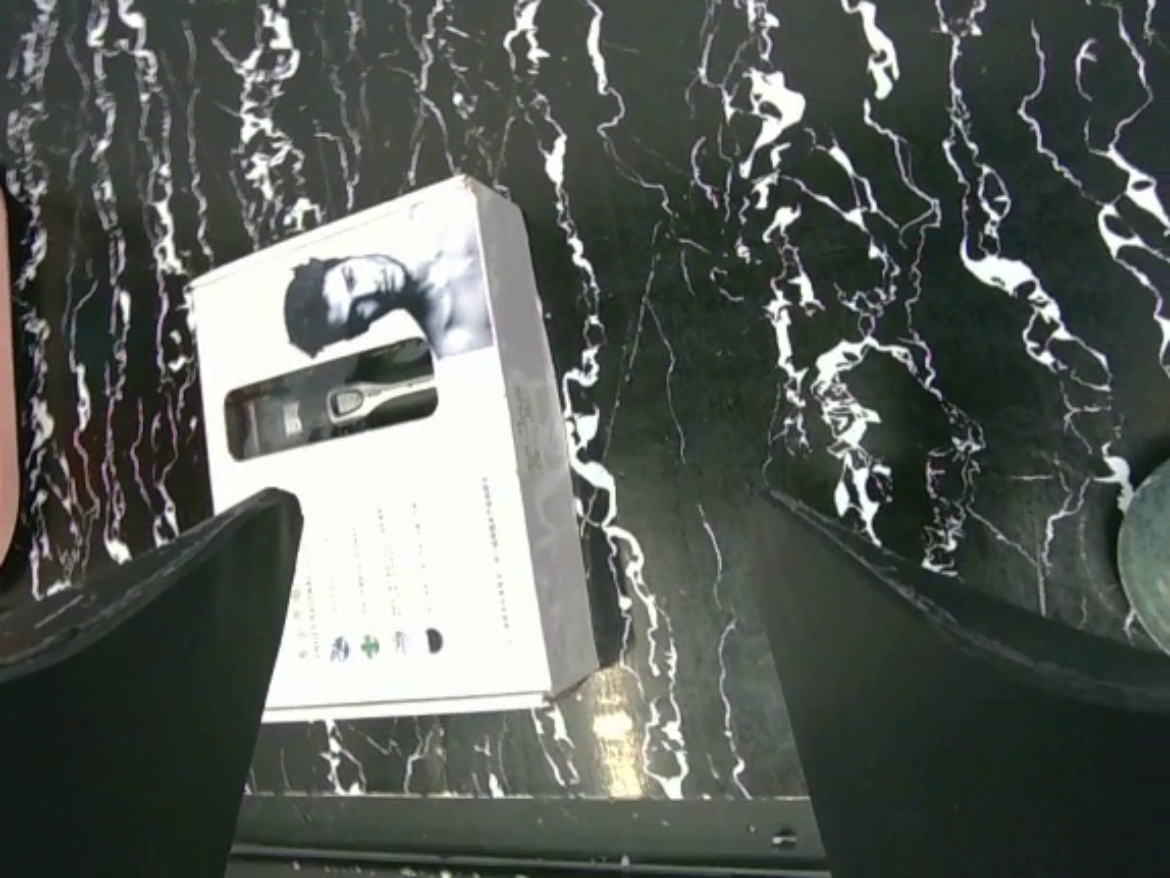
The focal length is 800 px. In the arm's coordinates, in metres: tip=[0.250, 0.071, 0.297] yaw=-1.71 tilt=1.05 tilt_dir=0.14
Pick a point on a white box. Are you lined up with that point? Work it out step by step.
White box: pixel (439, 597)
Going straight down, the gripper lands at: (777, 492)
Offset right in the image ≈ -0.161 m
Offset up in the image ≈ -0.052 m
Image right, in the arm's axes = (cos(yaw), sin(yaw)) = (cos(-1.71), sin(-1.71)) = (-0.139, -0.990)
Image up, in the arm's axes = (-sin(yaw), cos(yaw)) = (0.990, -0.139)
Move = offset right * image right + offset up * image up = -0.161 * (-0.139, -0.990) + (-0.052) * (0.990, -0.139) = (-0.029, 0.167) m
Target = tip + move = (0.250, 0.071) + (-0.029, 0.167) = (0.221, 0.238) m
Length of the move = sqrt((-0.029)^2 + 0.167^2) = 0.169 m
Lined up (within 0.02 m)? 0.169 >= 0.02, so no
